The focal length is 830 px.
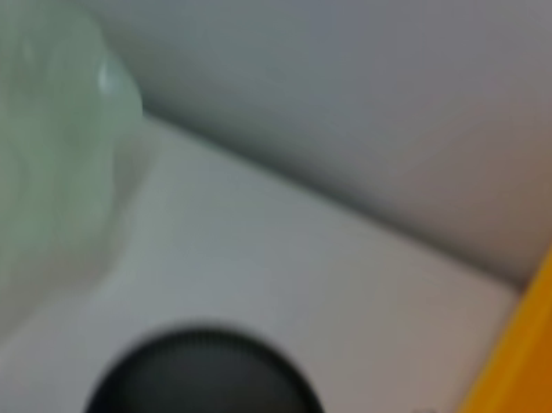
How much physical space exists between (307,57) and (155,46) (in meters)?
0.101

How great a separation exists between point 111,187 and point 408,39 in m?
0.169

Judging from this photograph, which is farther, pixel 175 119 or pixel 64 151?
pixel 175 119

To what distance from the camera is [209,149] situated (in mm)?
496

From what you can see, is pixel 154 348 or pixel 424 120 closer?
pixel 154 348

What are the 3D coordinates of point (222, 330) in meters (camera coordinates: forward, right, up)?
(0.305, -0.020, -0.045)

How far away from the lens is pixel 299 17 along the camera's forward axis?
0.411 meters

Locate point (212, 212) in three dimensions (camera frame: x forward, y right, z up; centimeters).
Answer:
(46.8, -3.6, -0.3)

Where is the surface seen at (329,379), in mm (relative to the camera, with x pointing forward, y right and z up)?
(417, 26, -84)

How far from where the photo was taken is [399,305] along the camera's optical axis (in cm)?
44.8

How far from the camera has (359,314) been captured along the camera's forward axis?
17.38 inches

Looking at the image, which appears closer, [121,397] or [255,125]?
[121,397]

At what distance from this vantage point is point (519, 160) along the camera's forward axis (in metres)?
0.409

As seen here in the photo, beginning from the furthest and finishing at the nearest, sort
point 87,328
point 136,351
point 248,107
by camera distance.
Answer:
point 248,107, point 87,328, point 136,351

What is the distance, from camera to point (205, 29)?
1.467 ft

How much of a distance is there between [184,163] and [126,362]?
0.684 ft

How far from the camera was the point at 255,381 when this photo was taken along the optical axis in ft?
1.013

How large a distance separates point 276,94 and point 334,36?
0.059 m

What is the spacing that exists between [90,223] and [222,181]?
0.273 feet

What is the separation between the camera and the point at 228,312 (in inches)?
16.98

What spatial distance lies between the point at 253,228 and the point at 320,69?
97 millimetres

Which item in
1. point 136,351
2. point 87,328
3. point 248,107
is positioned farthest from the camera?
point 248,107

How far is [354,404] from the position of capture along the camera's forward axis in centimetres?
41.1
